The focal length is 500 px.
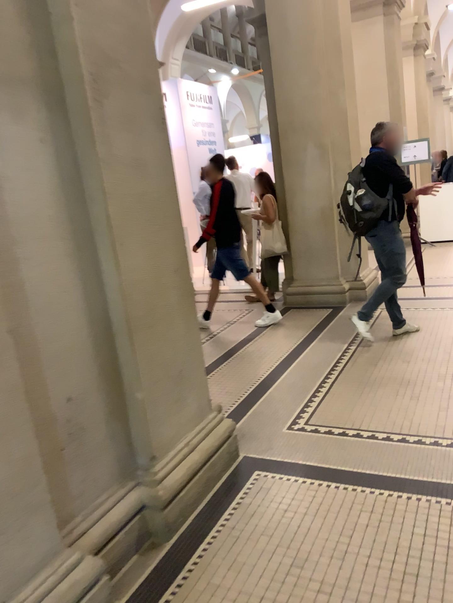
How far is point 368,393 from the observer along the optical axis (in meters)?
3.31

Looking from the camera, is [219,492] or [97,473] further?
[219,492]

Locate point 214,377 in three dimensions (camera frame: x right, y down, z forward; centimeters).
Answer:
(-10, 60, 391)

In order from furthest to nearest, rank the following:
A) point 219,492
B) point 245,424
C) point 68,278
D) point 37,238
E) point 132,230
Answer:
point 245,424 > point 219,492 > point 132,230 > point 68,278 > point 37,238

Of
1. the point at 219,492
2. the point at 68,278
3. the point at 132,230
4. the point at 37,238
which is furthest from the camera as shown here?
the point at 219,492

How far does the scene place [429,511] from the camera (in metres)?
2.12

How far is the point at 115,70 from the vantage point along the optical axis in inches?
80.4

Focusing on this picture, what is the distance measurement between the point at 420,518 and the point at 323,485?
46 cm

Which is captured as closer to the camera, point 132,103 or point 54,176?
point 54,176

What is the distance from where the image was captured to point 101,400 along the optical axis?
207 cm

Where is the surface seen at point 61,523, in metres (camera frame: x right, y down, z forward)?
(-0.61, 0.82, 1.84)

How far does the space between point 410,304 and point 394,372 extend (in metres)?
1.61

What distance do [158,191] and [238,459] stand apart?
1471 mm

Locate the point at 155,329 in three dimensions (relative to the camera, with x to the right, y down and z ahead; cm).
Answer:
(-32, 14, 227)

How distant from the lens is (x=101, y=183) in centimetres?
197

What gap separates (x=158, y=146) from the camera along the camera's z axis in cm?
230

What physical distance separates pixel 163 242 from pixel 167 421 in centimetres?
83

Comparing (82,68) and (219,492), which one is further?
(219,492)

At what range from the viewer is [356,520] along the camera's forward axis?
2.12 metres

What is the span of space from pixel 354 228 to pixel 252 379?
1.48 m

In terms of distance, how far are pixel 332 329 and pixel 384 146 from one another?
170cm

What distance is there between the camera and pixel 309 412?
3141 mm

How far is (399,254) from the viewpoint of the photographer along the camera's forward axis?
13.6 feet
